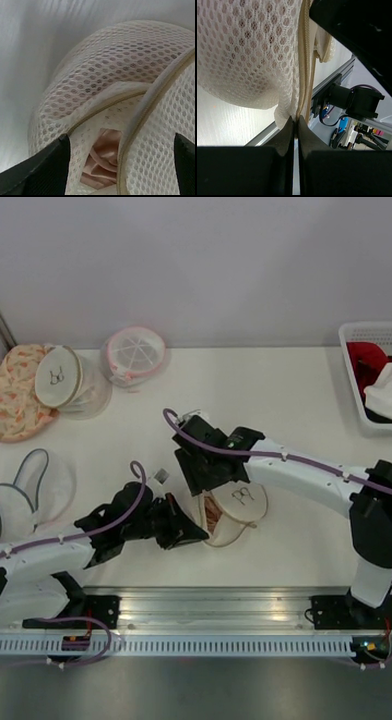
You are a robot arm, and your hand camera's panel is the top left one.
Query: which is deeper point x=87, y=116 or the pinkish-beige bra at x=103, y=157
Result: The pinkish-beige bra at x=103, y=157
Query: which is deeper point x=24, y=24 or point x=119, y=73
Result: Point x=24, y=24
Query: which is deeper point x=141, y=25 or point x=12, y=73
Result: Point x=12, y=73
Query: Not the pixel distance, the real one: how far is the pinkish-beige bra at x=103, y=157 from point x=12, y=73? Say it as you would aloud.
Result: One hundred eleven millimetres
